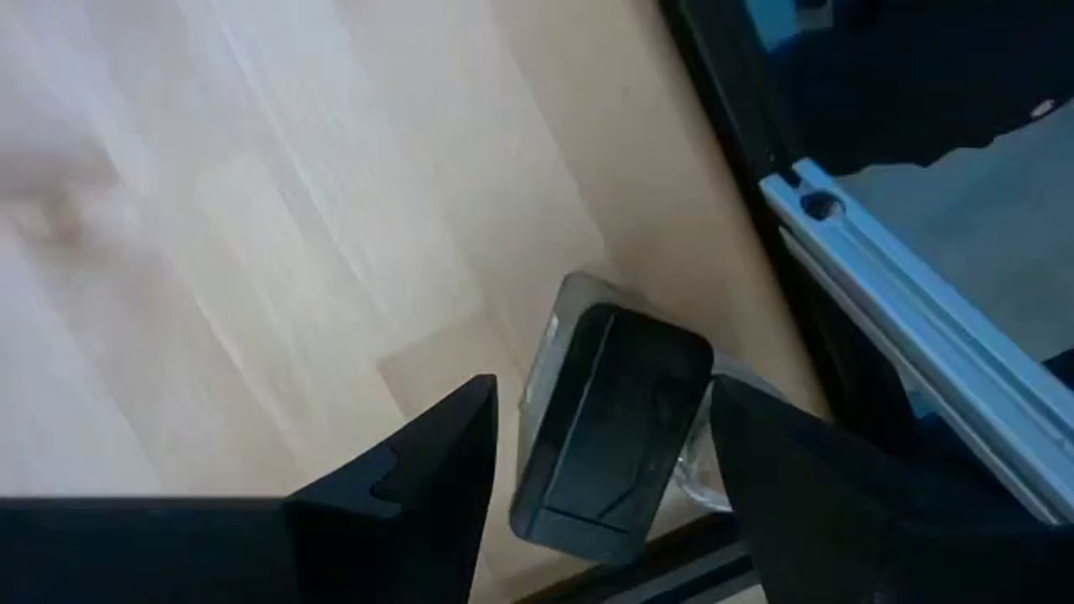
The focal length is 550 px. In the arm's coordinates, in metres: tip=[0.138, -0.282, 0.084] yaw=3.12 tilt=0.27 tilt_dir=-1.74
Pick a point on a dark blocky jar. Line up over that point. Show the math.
Dark blocky jar: pixel (606, 432)
Going straight down, the gripper lands at: (585, 390)
Gap right in the image ≈ 0.005 m
Gap up in the image ≈ -0.009 m
Image right, in the arm's axes = (cos(yaw), sin(yaw)) = (cos(3.12), sin(3.12)) = (-1.000, 0.022)
Image up, in the arm's axes = (-sin(yaw), cos(yaw)) = (-0.022, -1.000)
Move = gap right * image right + gap up * image up = 0.005 * (-1.000, 0.022) + (-0.009) * (-0.022, -1.000) = (-0.005, 0.009) m
Target = tip + move = (0.138, -0.282) + (-0.005, 0.009) = (0.133, -0.273) m
Distance to move = sqrt((-0.005)^2 + 0.009^2) = 0.010 m
Lined up to begin with (within 0.02 m)? 0.010 < 0.02, so yes
